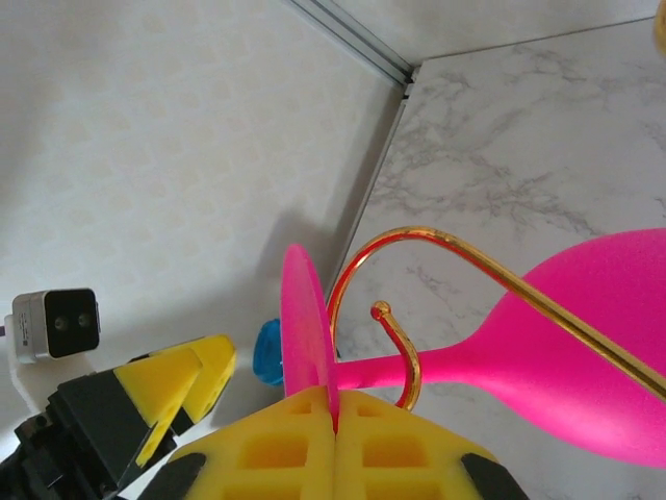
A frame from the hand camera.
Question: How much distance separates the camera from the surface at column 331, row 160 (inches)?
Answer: 28.6 in.

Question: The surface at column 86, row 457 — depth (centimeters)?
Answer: 21.6 cm.

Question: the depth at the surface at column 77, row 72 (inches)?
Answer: 19.5 in.

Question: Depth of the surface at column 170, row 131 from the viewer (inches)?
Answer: 22.4 in.

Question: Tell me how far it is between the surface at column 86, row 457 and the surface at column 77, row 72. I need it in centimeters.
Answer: 46.8 cm.

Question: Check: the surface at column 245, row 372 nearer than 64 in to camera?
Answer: Yes.

